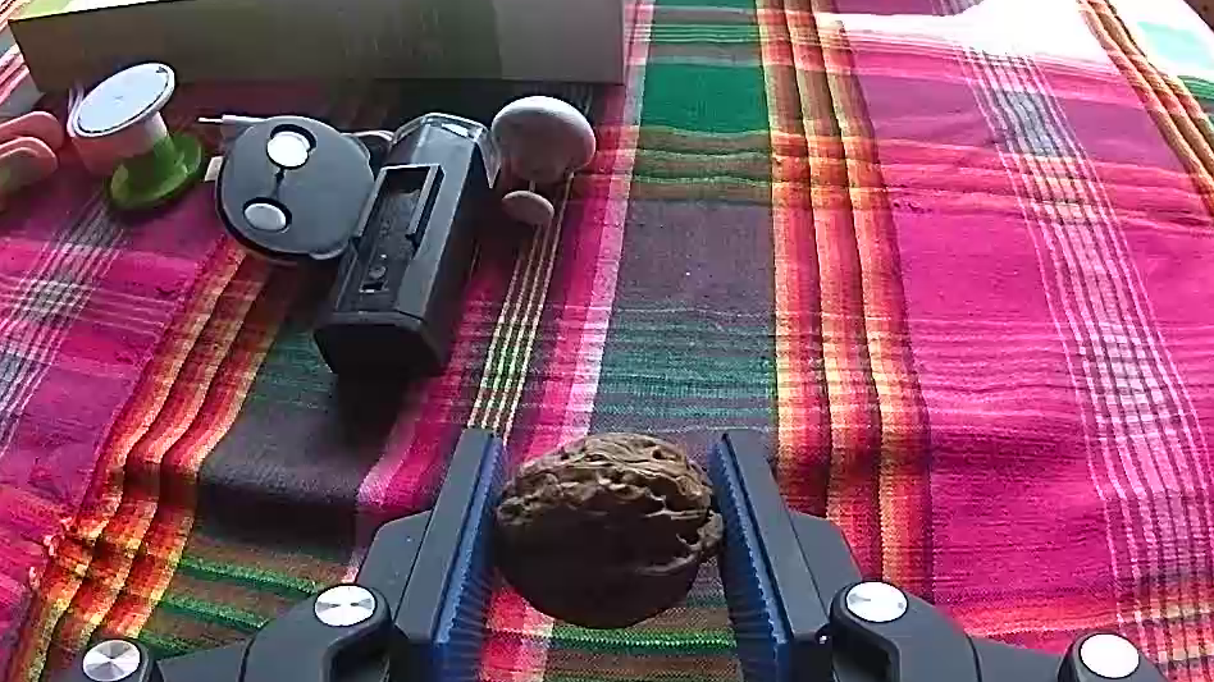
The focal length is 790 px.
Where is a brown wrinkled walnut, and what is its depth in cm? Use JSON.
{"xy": [607, 529], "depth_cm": 9.6}
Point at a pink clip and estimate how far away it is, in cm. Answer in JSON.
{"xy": [17, 154], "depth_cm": 20.8}
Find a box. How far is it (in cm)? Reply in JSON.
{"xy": [459, 3], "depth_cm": 22.2}
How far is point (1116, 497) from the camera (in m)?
0.131
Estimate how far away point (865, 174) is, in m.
0.204
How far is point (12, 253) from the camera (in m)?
0.197
